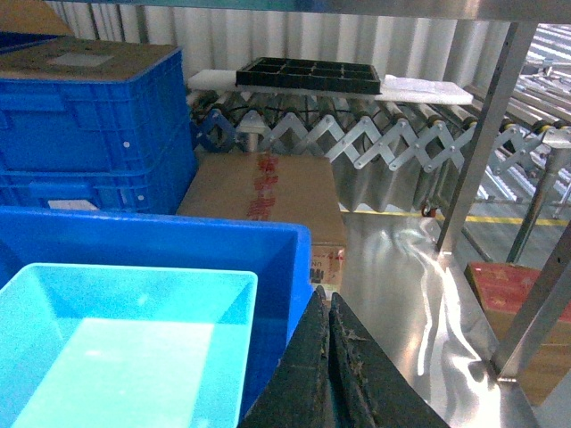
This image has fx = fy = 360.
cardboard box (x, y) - (262, 192)
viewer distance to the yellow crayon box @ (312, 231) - Not in the image.
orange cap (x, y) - No orange cap in view.
